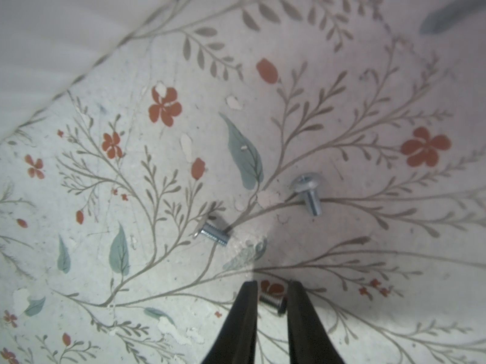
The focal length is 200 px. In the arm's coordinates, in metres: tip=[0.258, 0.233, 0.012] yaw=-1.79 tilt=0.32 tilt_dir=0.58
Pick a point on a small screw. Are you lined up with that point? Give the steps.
Small screw: pixel (271, 301)
Going straight down, the gripper lands at: (275, 283)
Error right in the image ≈ -0.002 m
Error up in the image ≈ -0.010 m
Image right, in the arm's axes = (cos(yaw), sin(yaw)) = (cos(-1.79), sin(-1.79)) = (-0.217, -0.976)
Image up, in the arm's axes = (-sin(yaw), cos(yaw)) = (0.976, -0.217)
Move = error right × image right + error up × image up = -0.002 × (-0.217, -0.976) + (-0.010) × (0.976, -0.217) = (-0.009, 0.004) m
New position = tip + move = (0.258, 0.233) + (-0.009, 0.004) = (0.249, 0.237) m
Length of the move = √((-0.009)² + 0.004²) = 0.010 m
Lined up (within 0.02 m)? 0.010 < 0.02, so yes
